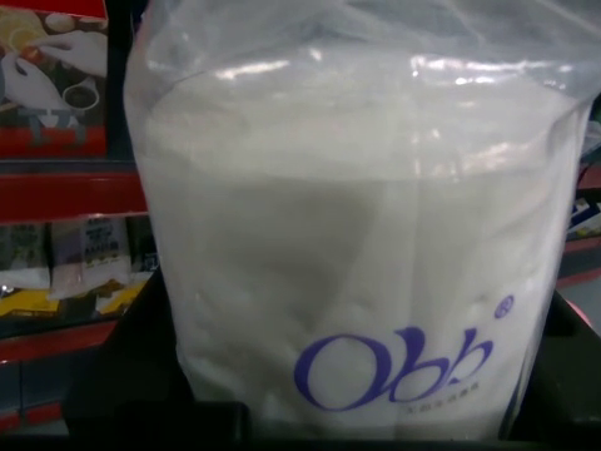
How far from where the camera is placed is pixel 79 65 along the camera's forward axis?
0.801ft

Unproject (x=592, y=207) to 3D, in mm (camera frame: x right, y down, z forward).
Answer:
(805, -50, 1134)

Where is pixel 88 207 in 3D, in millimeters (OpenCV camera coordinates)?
(-159, -13, 309)

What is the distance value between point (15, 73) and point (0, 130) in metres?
0.05

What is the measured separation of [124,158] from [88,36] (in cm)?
10.1

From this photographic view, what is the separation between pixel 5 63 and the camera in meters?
0.23

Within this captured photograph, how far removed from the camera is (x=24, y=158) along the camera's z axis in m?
0.28

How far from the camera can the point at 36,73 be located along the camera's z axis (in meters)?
0.24

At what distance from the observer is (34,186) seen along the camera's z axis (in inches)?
11.20

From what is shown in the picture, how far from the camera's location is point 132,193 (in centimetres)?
31.6

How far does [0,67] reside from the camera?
0.23m

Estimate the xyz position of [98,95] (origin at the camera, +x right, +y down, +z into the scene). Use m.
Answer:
(-0.131, -0.084, 0.267)

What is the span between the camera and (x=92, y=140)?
0.968 feet

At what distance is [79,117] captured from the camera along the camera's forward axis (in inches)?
10.87
